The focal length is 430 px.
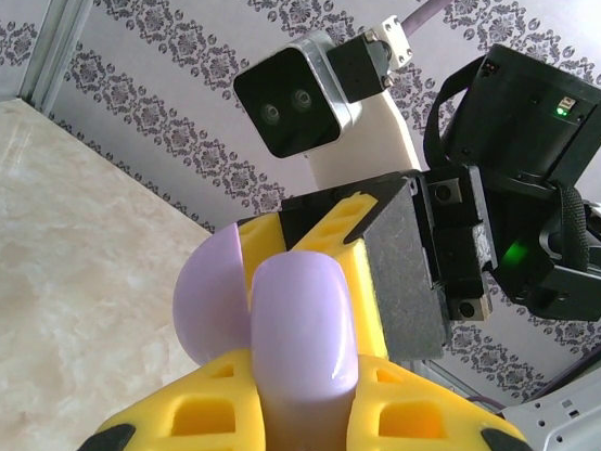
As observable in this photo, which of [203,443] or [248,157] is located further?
[248,157]

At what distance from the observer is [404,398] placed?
73 millimetres

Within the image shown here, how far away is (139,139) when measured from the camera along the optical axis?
2.331ft

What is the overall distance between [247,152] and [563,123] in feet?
1.763

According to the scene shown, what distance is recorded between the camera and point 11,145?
0.553 m

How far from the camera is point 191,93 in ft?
2.191

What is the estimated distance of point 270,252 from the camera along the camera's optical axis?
0.570 feet

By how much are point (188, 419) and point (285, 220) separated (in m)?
0.116

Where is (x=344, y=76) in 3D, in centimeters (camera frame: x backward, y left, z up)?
(-17.0, -1.8, 5.9)

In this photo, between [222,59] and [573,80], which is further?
[222,59]

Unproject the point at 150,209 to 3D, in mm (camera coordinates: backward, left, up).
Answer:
(-625, 220, 23)

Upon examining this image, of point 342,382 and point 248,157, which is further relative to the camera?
point 248,157

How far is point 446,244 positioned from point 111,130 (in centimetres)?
68.7

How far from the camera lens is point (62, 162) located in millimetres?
589

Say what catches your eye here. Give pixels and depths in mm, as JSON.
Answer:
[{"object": "pale purple charging case", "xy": [299, 330], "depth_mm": 77}]

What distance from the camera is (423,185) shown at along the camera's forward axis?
0.526 feet

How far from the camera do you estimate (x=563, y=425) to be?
0.381 metres

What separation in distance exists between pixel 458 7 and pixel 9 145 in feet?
2.021
